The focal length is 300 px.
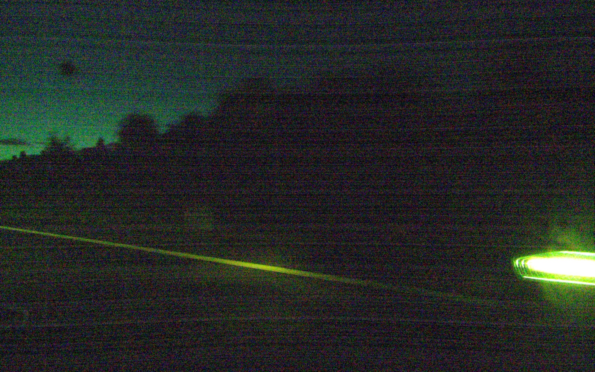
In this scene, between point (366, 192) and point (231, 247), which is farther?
point (366, 192)

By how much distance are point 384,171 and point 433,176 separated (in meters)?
2.55

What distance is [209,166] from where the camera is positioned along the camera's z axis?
996 inches

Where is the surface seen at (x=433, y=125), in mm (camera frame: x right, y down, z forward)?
(7753, -3675, 17440)

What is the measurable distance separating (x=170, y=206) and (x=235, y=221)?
6753mm

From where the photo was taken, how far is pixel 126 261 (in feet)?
22.6

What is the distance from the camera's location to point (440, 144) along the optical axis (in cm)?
1946

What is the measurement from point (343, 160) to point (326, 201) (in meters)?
5.77

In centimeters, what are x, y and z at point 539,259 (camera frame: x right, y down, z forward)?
(557, 150, 702)

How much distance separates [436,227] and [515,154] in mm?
6986

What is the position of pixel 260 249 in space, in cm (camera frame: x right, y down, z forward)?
(-103, 152, 833)

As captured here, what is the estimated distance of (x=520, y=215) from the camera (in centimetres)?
1042

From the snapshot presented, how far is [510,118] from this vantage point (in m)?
13.5

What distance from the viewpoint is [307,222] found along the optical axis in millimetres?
13252

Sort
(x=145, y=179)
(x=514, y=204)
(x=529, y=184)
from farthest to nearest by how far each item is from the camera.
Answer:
1. (x=145, y=179)
2. (x=529, y=184)
3. (x=514, y=204)

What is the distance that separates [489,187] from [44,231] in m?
18.3

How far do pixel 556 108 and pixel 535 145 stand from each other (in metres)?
1.79

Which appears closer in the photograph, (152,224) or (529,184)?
(529,184)

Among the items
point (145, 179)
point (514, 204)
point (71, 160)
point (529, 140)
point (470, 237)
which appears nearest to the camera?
point (470, 237)

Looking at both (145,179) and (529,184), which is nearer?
(529,184)

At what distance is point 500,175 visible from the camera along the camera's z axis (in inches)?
515

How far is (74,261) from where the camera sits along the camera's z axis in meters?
6.92

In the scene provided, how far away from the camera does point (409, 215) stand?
12102 millimetres
